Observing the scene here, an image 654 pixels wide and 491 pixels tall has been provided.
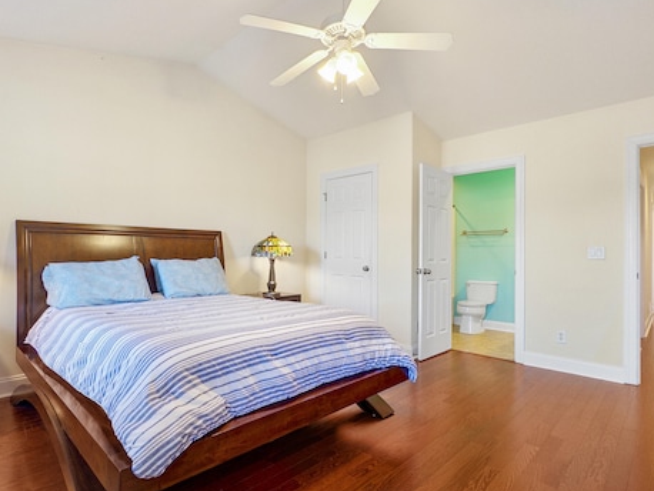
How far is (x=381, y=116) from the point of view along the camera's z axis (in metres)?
4.20

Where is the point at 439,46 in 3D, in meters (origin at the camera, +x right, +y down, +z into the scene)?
(0.62, -1.11, 2.24)

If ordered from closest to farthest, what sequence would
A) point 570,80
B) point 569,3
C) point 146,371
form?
point 146,371 < point 569,3 < point 570,80

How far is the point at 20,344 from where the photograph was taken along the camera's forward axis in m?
2.79

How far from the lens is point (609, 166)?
138 inches

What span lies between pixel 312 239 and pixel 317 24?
2.46 m

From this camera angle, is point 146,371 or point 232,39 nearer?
point 146,371

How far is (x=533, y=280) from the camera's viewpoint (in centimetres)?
386

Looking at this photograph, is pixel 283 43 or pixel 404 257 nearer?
pixel 283 43

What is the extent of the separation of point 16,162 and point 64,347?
1734 mm

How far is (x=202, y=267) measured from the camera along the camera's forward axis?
11.7 feet

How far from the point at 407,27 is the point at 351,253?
7.57 feet

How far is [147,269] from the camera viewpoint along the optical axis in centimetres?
349

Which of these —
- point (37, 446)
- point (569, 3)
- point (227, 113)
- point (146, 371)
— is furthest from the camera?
point (227, 113)

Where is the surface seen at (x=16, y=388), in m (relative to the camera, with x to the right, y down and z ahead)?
(-2.40, 1.11, 2.82)

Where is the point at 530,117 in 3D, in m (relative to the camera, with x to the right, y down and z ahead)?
(1.93, -1.22, 3.85)

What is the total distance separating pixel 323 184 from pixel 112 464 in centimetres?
392

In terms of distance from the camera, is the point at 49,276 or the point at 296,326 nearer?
the point at 296,326

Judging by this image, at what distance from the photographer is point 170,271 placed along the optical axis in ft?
11.0

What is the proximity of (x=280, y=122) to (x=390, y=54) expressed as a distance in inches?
67.8

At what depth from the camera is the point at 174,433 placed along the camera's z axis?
1.31 meters

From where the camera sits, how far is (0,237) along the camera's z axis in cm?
284

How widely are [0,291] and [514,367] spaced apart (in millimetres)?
4464
